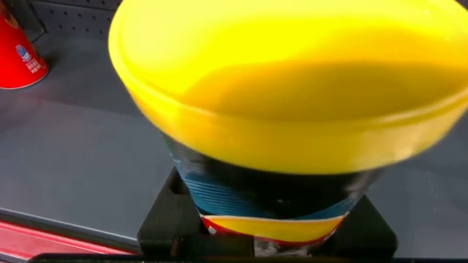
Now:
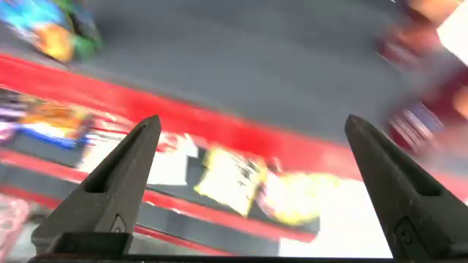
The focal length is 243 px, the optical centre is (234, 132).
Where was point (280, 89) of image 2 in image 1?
out of view
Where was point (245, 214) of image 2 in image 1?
out of view
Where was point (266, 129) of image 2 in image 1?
out of view
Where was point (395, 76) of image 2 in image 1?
out of view
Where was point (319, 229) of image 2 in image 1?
out of view
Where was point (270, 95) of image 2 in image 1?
out of view
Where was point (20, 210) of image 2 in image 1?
out of view
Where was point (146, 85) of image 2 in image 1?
out of view
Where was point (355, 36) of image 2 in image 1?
out of view
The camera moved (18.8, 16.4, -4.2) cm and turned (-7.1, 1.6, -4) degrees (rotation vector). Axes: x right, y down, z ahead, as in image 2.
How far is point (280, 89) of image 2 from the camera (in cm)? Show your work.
In image 1: out of view, so can't triangulate
Depth by eye ≈ 27.7 cm
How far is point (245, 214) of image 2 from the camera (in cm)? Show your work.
In image 1: out of view, so can't triangulate
Depth by eye ≈ 62.1 cm
